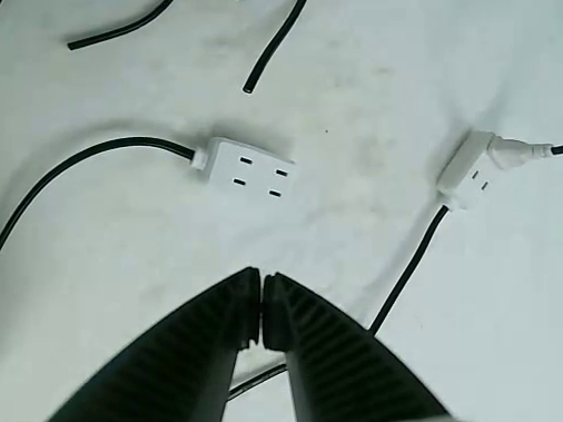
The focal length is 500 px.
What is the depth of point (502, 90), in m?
0.330
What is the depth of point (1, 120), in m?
0.235
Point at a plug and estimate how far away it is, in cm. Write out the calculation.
Position in the image: (243, 169)
Edge pixels: (195, 155), (292, 185)
Apparent size = √((292 - 195)² + (185 - 155)²) = 102 px
Physical size ≈ 5.3 cm
Distance from the camera = focal length × physical size / apparent size = 500 × 5.3 / 102 = 26.0 cm
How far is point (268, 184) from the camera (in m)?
0.268
